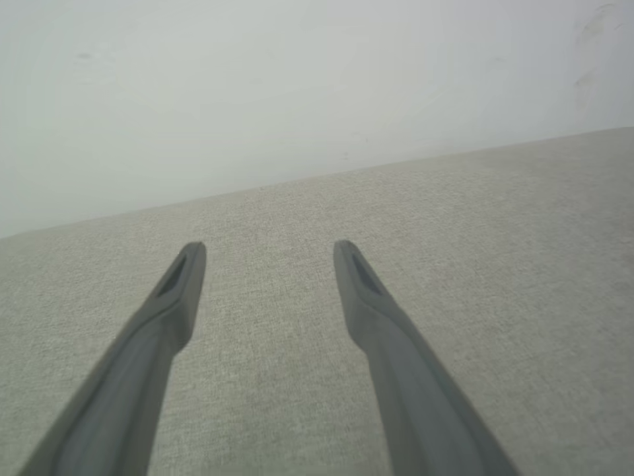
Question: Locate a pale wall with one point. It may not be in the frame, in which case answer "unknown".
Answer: (193, 100)

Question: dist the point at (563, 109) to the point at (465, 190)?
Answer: 0.523 meters.

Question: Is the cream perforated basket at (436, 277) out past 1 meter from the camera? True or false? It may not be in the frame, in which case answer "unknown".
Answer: unknown

